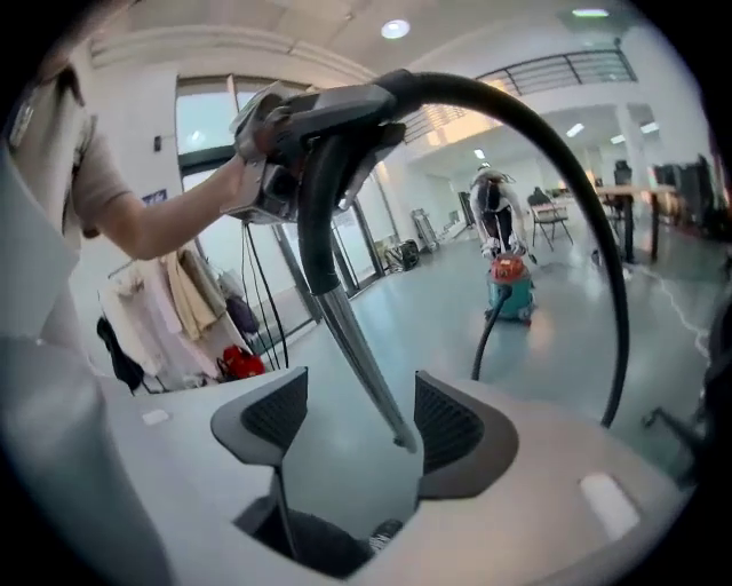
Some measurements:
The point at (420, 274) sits 2.73 m from the camera.
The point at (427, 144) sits 3.28 m from the camera.
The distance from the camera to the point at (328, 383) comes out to 1.20 m.
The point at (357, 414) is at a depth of 0.87 m.
